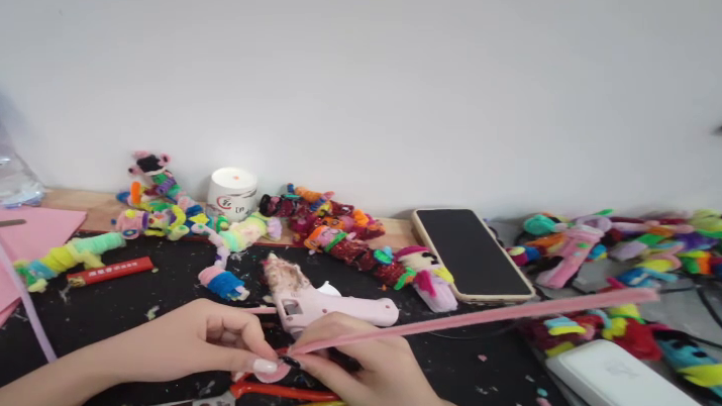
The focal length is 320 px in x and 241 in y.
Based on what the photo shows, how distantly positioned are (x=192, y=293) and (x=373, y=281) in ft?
0.641

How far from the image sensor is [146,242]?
0.962 ft

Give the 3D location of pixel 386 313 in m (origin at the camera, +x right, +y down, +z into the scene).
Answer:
(0.023, 0.135, 0.302)

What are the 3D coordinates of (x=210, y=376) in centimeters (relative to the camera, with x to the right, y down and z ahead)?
(-11.2, 18.1, 21.1)

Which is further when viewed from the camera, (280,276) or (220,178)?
(220,178)

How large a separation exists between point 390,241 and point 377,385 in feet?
0.857

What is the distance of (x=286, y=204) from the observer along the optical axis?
0.343 metres

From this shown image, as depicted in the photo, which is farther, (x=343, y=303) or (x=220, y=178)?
(x=220, y=178)

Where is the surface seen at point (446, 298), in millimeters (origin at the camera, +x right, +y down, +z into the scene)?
(80, 127, 346)

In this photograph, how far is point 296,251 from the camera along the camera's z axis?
14.16 inches

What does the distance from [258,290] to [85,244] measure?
0.591 feet

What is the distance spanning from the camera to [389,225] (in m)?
0.467

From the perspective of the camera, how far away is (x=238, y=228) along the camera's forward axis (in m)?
0.320

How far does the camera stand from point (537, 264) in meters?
0.468

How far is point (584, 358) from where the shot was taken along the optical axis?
13.23 inches

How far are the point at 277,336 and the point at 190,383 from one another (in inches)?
3.48

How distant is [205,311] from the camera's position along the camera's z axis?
7.78 inches

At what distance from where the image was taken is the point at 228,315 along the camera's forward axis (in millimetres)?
203

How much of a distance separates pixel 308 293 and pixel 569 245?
311 mm

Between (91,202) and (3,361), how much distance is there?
240 mm
